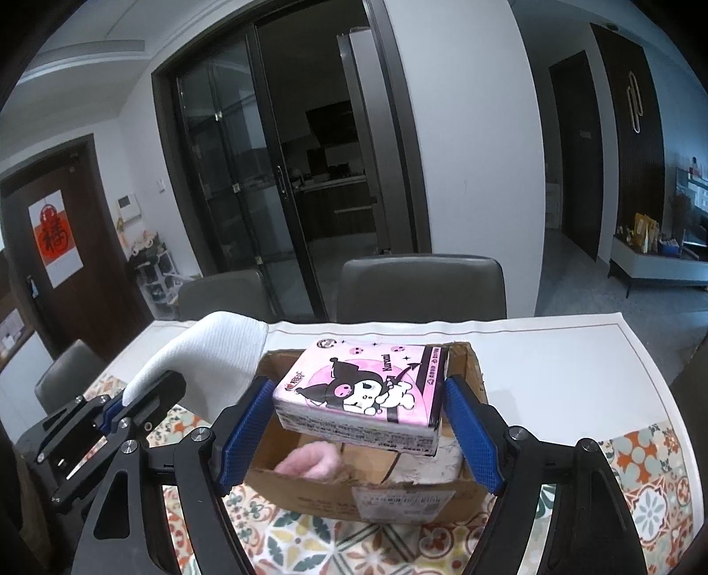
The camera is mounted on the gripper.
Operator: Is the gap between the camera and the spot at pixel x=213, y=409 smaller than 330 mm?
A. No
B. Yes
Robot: B.
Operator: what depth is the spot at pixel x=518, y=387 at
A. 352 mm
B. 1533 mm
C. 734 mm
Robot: A.
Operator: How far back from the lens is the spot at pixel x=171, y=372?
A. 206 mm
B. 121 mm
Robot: B.
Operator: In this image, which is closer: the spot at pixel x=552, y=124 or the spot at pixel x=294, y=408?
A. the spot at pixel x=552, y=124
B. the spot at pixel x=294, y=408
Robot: B.
